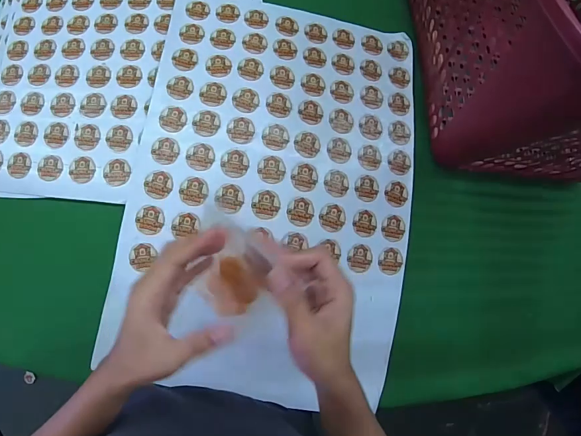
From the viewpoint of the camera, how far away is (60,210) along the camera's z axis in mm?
391

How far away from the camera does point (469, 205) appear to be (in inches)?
18.87

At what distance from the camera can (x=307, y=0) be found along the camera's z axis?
498 millimetres

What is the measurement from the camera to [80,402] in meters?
0.26

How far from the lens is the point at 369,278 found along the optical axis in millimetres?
455

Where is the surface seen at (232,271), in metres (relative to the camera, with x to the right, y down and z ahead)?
(-0.046, 0.044, 0.333)

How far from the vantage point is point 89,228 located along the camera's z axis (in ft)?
1.30

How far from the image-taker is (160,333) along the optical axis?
26.1 cm

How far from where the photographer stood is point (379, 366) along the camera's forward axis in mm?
443

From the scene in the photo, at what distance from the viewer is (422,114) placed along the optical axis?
0.50 m
